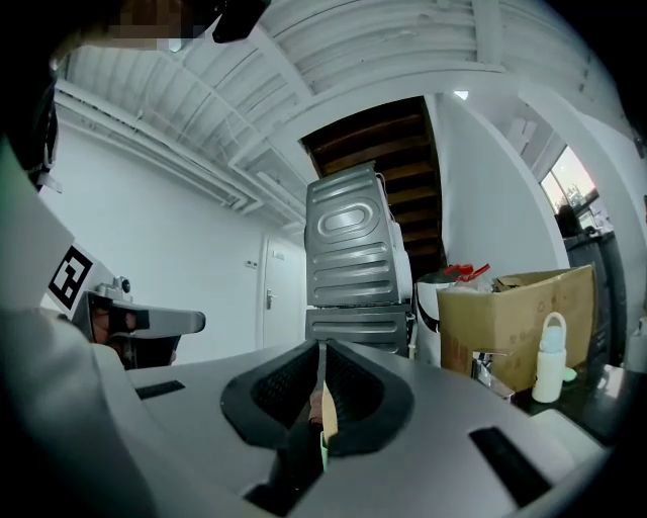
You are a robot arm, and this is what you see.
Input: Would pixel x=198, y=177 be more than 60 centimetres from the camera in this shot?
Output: yes
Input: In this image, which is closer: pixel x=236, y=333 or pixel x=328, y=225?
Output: pixel x=328, y=225
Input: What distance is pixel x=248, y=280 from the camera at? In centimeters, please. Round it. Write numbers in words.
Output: two hundred seven centimetres
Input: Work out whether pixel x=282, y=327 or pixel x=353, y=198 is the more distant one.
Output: pixel x=282, y=327
